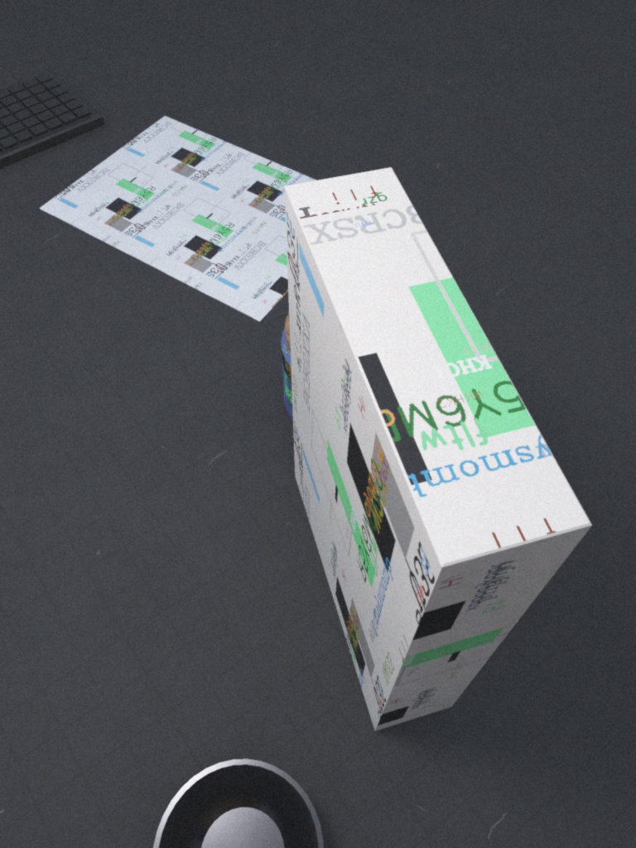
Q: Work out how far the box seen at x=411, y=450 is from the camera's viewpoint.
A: 25.2 cm
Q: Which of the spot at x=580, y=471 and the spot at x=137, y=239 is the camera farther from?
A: the spot at x=137, y=239
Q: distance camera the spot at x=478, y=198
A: 77.3 cm
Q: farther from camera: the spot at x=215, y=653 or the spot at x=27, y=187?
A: the spot at x=27, y=187
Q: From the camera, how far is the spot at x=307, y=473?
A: 49.3 cm
